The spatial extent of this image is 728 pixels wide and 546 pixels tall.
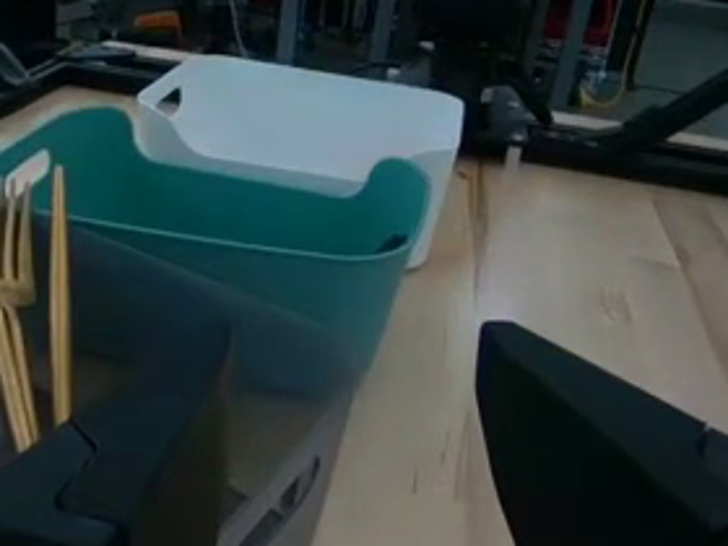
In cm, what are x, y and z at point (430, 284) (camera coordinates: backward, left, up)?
(-49.8, -3.8, -0.6)

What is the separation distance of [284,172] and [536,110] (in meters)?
0.34

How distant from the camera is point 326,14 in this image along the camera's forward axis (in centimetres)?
354.9

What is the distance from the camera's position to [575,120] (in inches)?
32.05

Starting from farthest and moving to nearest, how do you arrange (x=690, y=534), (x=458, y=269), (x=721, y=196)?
(x=721, y=196) > (x=458, y=269) > (x=690, y=534)

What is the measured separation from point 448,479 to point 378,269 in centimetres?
8.9

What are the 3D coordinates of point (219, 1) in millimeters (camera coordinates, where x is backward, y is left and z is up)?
(-3296, 583, 1095)

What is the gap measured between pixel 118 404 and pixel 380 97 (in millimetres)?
531

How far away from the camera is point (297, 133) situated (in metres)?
0.60

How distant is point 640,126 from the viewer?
2.390 feet

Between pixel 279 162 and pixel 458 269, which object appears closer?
pixel 458 269

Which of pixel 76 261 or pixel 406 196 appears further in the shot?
pixel 406 196

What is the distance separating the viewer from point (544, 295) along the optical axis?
0.51 m

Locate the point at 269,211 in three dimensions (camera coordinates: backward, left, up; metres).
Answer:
(-0.460, 0.053, 0.034)

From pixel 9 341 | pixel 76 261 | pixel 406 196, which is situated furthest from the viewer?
pixel 406 196

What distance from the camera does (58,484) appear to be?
2.47 inches

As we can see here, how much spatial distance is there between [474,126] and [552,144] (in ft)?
0.23

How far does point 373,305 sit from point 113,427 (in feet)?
0.90

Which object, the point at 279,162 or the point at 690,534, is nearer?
the point at 690,534

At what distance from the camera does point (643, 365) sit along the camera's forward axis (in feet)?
1.48

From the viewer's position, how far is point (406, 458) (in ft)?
1.16

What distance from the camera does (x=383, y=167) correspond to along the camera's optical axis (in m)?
0.45

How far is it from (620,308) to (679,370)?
0.211 feet
